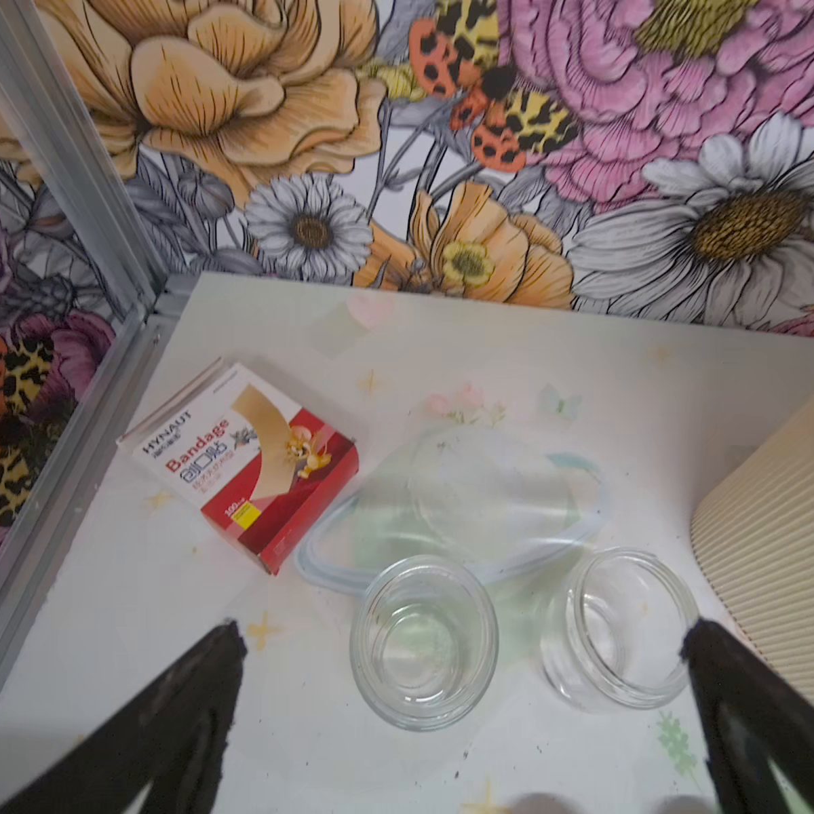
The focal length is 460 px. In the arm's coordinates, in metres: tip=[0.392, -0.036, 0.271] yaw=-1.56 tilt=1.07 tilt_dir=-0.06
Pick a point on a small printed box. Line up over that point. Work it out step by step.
Small printed box: pixel (256, 462)
Spot straight below the gripper: (423, 703)
Offset right in the picture ≈ -0.136 m
Offset up in the picture ≈ 0.143 m
Picture right, in the arm's axes = (cos(yaw), sin(yaw)) = (cos(-1.56), sin(-1.56)) = (0.011, -1.000)
Picture up, in the arm's axes = (-sin(yaw), cos(yaw)) = (1.000, 0.011)
Move = offset right × picture right + offset up × picture up = -0.136 × (0.011, -1.000) + 0.143 × (1.000, 0.011) = (0.142, 0.138) m
Goal = tip + move = (0.392, -0.036) + (0.142, 0.138) = (0.534, 0.102) m
Distance to move = √(0.142² + 0.138²) = 0.198 m
Already lined up (within 0.02 m)? 0.198 ≥ 0.02, so no
